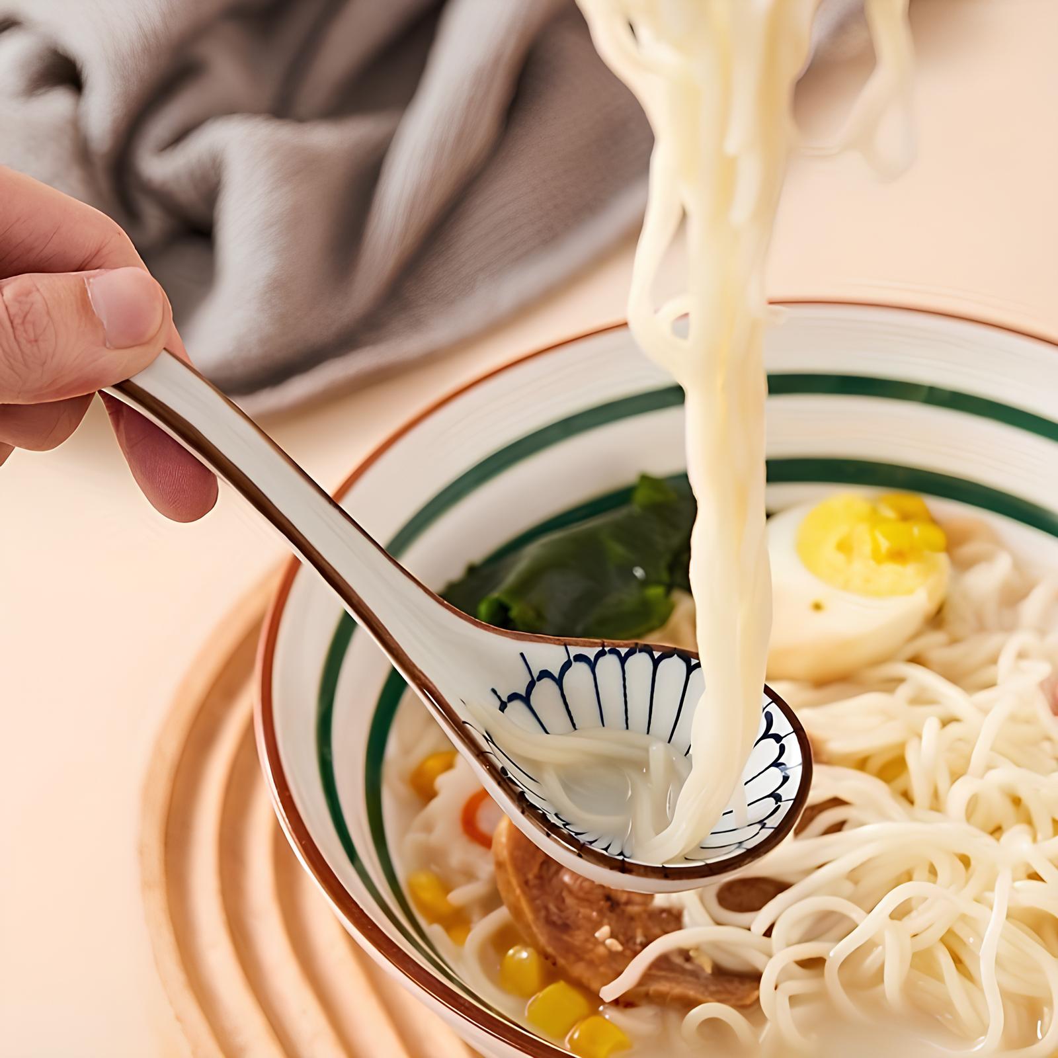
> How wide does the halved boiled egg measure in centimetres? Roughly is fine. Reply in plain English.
I'd say 4 cm.
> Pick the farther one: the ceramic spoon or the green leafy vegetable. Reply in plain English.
The green leafy vegetable, it's more distant.
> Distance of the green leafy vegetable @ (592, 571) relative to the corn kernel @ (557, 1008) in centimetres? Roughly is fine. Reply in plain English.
roughly 10 cm
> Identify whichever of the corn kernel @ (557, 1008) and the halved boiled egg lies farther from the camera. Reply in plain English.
The halved boiled egg is the farther one.
